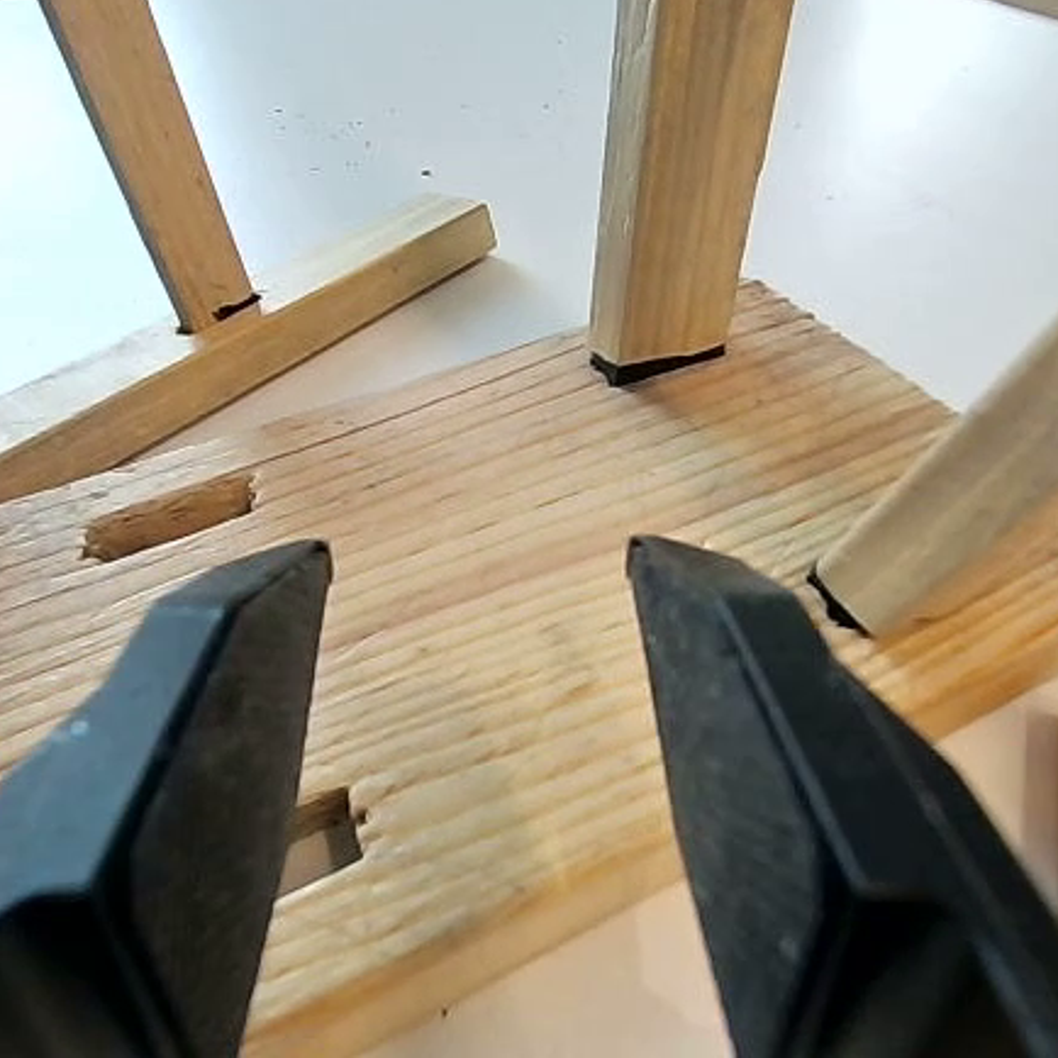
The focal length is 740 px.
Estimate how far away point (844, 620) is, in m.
0.141
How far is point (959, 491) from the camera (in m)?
0.113
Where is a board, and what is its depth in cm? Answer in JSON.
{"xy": [479, 496], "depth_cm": 16.9}
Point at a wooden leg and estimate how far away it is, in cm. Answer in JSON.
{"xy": [705, 3], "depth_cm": 15.0}
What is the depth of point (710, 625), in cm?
7.4
